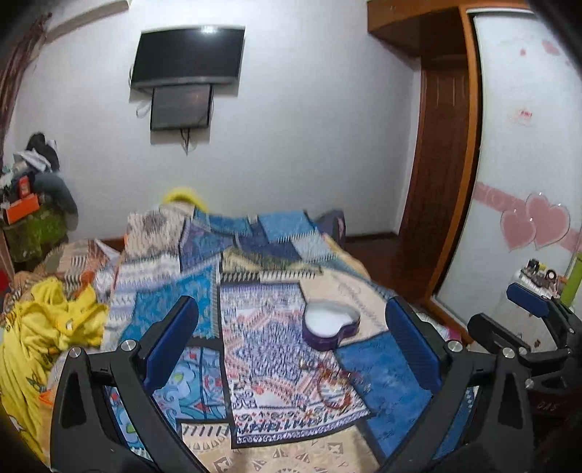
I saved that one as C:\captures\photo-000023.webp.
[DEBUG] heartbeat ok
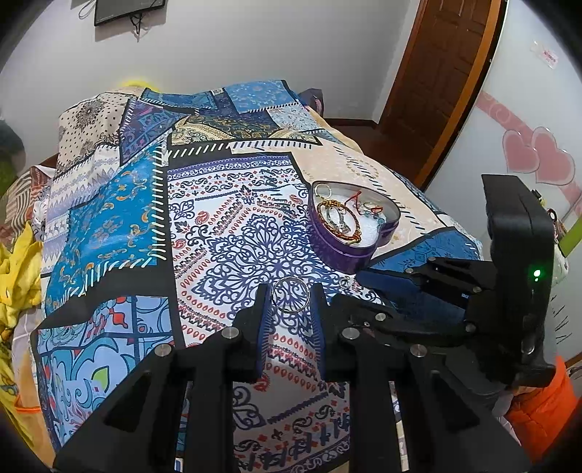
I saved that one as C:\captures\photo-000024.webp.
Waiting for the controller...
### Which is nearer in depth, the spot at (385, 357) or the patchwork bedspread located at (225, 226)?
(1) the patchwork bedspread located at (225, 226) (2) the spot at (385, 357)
(2) the spot at (385, 357)

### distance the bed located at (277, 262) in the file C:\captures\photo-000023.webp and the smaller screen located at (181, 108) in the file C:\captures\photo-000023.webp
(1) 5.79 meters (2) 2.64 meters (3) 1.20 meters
(3) 1.20 meters

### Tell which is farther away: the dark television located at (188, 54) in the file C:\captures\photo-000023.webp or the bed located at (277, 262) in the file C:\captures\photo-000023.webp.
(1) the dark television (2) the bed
(1) the dark television

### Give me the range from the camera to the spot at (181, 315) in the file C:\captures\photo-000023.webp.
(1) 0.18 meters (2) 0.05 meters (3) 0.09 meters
(3) 0.09 meters

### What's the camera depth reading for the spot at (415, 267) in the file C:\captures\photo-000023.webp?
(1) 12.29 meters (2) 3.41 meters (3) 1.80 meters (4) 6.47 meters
(3) 1.80 meters

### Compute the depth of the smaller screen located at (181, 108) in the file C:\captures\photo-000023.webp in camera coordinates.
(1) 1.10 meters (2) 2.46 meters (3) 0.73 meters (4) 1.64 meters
(1) 1.10 meters

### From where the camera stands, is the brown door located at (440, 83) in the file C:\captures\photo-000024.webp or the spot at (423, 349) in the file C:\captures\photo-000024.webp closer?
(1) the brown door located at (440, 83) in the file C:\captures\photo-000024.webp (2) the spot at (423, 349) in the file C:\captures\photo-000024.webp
(2) the spot at (423, 349) in the file C:\captures\photo-000024.webp

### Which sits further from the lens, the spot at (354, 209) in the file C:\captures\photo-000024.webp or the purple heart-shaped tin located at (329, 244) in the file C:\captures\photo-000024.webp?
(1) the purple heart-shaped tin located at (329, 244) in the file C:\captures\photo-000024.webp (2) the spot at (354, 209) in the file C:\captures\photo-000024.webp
(2) the spot at (354, 209) in the file C:\captures\photo-000024.webp

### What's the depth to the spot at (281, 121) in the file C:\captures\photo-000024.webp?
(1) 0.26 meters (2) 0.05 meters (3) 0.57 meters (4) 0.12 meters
(3) 0.57 meters

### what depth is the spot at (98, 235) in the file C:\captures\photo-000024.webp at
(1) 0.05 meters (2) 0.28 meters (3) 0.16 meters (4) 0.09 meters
(3) 0.16 meters

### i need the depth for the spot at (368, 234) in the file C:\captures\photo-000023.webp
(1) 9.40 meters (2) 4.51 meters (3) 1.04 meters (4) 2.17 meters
(4) 2.17 meters

